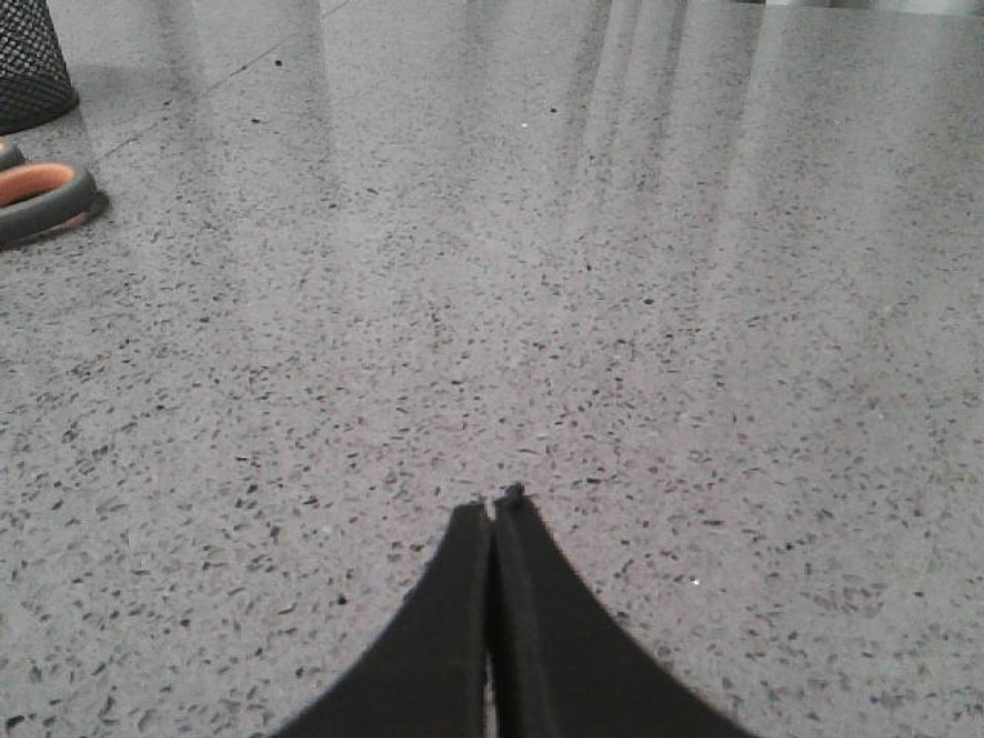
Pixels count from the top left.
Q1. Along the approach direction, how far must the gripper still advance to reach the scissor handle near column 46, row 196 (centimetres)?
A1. 17.8 cm

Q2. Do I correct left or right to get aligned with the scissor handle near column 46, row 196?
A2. Left

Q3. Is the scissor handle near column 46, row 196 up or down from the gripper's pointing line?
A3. Up

